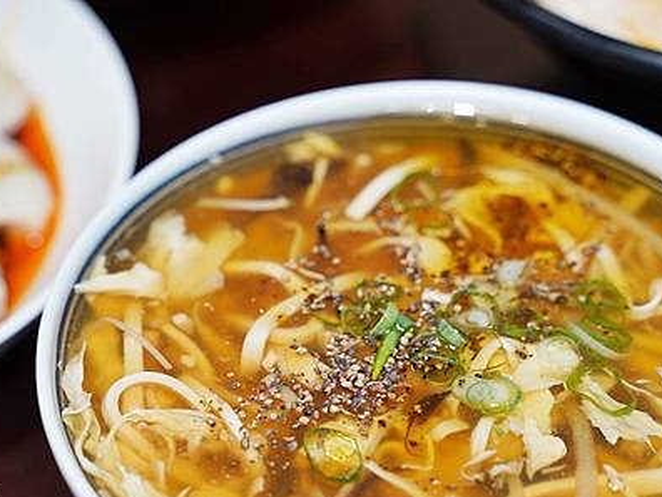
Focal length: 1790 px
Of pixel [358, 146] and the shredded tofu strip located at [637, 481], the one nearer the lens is the shredded tofu strip located at [637, 481].
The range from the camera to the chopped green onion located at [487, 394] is 36.8 centimetres.
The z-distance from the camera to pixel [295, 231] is 41.6 centimetres.
